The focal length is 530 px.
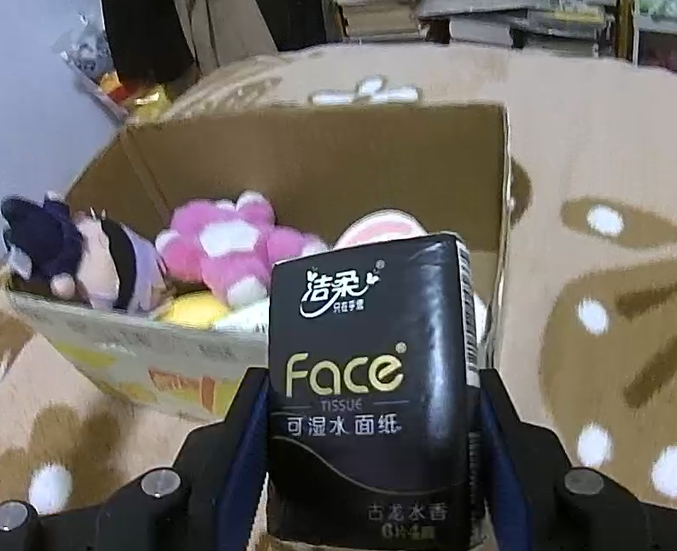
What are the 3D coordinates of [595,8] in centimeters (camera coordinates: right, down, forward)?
(57.6, -60.0, 97.7)

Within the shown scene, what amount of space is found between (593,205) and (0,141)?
4.093 ft

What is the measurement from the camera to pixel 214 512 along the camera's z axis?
0.256 feet

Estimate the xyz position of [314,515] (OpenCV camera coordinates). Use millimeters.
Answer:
(-5, 49, 99)

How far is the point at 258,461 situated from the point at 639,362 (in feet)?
0.78

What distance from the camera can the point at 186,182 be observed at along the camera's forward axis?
34.7 centimetres

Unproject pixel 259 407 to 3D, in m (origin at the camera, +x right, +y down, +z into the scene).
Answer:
(-0.017, 0.027, 0.107)

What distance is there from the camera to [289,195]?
13.07 inches

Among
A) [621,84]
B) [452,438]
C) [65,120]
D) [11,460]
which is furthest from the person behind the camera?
[65,120]

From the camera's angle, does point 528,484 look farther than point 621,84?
No

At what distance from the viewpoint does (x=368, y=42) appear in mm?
1166

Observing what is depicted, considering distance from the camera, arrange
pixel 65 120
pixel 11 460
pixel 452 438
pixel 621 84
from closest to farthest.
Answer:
1. pixel 452 438
2. pixel 11 460
3. pixel 621 84
4. pixel 65 120

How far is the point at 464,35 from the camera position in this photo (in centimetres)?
110.9

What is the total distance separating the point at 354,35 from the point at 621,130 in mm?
914

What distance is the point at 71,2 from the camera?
108.0cm

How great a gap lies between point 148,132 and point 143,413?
6.98 inches

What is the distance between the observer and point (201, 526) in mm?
75

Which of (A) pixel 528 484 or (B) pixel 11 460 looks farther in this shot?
(B) pixel 11 460

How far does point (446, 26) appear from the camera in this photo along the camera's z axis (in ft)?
3.70

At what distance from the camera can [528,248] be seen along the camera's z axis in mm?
325

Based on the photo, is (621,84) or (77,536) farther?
(621,84)

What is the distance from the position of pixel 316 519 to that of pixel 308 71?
567 millimetres
